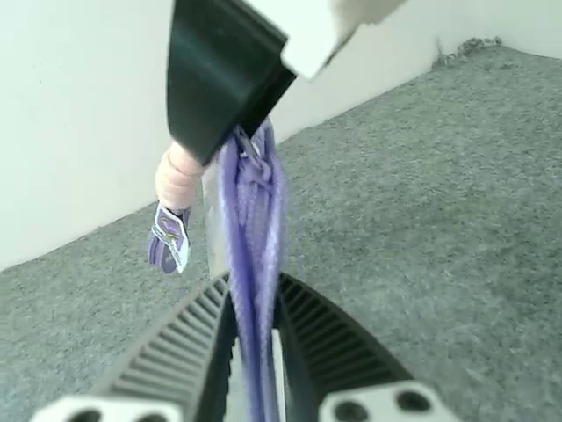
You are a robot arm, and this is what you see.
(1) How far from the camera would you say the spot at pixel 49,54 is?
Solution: roughly 39.3 centimeters
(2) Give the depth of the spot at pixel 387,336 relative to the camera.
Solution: roughly 30.6 centimeters
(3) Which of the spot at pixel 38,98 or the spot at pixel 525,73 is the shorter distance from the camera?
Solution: the spot at pixel 38,98
